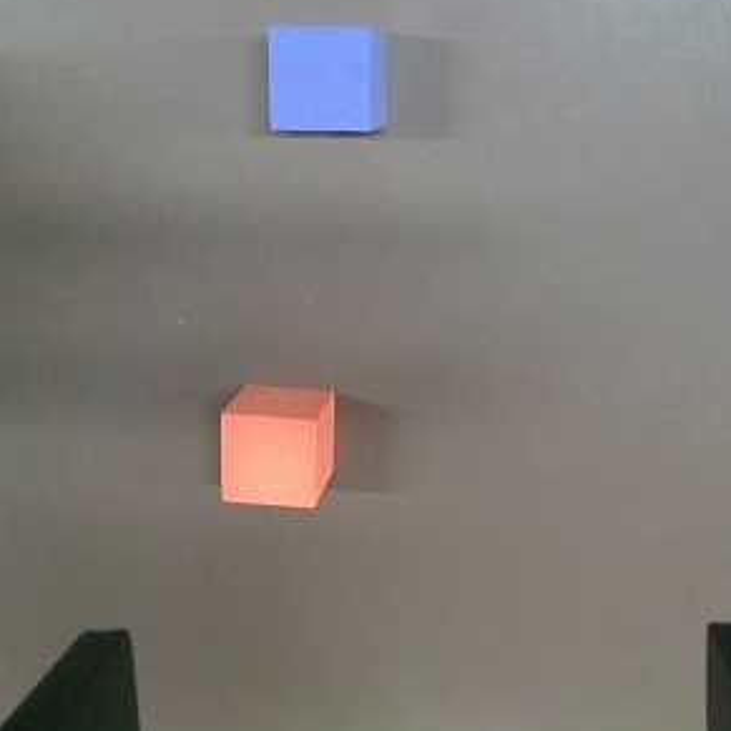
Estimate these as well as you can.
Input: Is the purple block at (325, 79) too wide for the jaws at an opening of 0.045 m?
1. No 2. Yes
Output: 2. Yes
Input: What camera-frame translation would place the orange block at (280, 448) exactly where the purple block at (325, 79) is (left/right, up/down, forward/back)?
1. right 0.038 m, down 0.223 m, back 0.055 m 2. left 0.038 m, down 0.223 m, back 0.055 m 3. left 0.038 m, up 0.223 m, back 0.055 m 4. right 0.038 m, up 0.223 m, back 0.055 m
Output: 4. right 0.038 m, up 0.223 m, back 0.055 m
